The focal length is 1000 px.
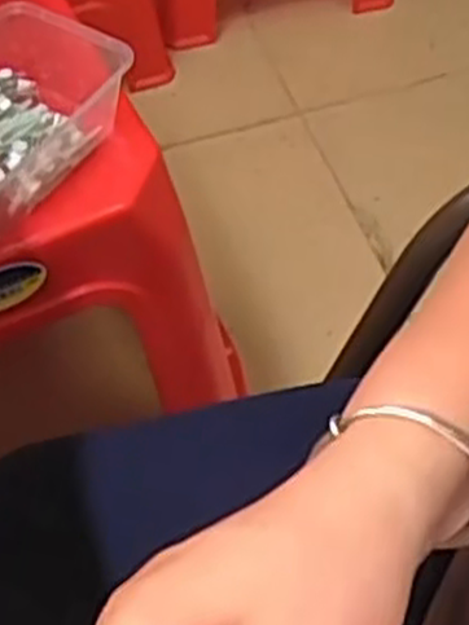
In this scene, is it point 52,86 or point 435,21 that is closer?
point 52,86

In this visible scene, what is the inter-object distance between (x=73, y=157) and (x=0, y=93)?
0.226ft

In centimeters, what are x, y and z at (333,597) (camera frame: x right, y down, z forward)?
(2.7, 7.5, 27.7)

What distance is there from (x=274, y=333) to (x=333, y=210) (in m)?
0.209

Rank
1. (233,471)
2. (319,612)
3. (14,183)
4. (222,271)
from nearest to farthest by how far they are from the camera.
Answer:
(319,612), (233,471), (14,183), (222,271)

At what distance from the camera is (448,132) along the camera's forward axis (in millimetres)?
1334

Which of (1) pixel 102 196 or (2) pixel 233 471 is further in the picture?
(1) pixel 102 196

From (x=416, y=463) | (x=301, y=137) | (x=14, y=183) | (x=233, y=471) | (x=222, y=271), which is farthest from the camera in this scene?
(x=301, y=137)

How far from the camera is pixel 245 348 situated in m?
1.127

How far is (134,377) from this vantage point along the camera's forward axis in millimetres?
1019

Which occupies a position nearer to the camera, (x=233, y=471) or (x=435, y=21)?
(x=233, y=471)

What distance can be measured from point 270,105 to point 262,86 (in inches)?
1.30

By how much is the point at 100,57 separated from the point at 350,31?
0.793 meters

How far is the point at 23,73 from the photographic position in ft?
2.275

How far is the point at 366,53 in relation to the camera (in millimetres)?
1376

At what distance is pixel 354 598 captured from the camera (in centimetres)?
27.8

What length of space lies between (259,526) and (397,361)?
86mm

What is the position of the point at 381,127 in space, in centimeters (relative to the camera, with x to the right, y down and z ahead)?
(19.9, -24.9, 132.7)

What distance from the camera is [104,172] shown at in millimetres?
692

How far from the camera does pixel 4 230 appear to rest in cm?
65.1

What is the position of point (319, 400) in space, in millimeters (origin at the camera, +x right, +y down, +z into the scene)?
(47, 48, 559)

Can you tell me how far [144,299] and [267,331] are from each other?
0.412m

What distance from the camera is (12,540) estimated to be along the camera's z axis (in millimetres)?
558
